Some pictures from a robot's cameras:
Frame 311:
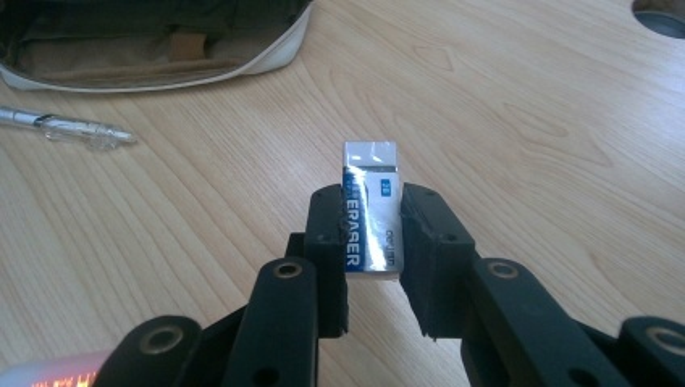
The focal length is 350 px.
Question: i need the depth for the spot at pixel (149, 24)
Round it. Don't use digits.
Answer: twenty-four centimetres

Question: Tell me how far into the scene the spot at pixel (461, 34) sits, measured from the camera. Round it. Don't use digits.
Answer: twenty-three centimetres

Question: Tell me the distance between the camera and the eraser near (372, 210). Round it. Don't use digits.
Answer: nine centimetres

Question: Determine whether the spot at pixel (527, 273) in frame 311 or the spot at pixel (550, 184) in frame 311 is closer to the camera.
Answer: the spot at pixel (527, 273) in frame 311

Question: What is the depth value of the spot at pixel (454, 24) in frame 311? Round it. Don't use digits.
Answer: twenty-three centimetres

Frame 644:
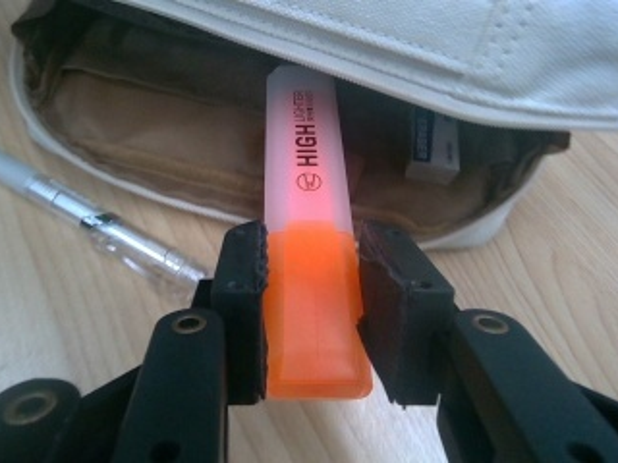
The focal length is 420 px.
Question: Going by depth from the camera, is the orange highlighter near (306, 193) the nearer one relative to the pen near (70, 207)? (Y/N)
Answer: Y

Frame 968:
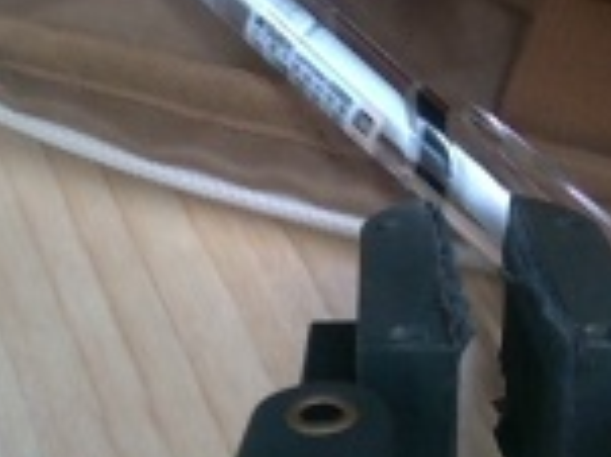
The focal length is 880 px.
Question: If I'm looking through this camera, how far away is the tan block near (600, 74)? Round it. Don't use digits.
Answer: twelve centimetres

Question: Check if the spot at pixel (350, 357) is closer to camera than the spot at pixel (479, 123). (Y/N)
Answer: Y

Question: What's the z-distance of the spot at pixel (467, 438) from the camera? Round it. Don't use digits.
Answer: nine centimetres

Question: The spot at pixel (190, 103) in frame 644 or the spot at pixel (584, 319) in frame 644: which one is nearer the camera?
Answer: the spot at pixel (584, 319) in frame 644

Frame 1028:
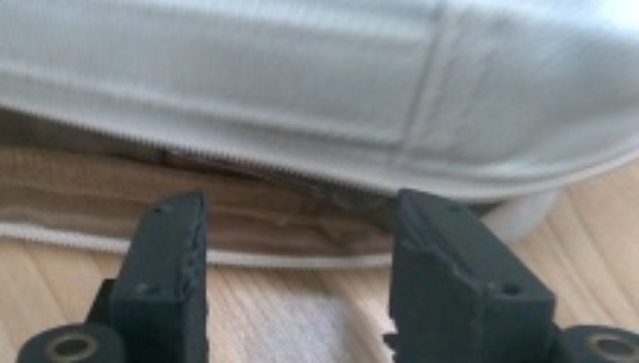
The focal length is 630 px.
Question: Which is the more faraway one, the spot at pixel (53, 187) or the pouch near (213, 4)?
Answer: the spot at pixel (53, 187)

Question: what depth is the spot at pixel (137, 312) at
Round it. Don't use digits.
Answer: seven centimetres

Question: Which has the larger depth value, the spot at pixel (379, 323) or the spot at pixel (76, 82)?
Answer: the spot at pixel (379, 323)

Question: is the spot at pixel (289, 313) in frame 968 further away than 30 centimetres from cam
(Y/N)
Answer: N

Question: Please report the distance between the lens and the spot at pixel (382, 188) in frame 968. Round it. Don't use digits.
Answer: thirteen centimetres

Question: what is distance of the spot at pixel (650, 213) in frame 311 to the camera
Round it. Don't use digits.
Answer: sixteen centimetres

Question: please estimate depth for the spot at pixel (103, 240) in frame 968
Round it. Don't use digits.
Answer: thirteen centimetres

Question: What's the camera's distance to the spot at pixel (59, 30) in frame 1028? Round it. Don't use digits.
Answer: nine centimetres

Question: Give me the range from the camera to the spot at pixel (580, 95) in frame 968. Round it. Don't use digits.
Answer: twelve centimetres

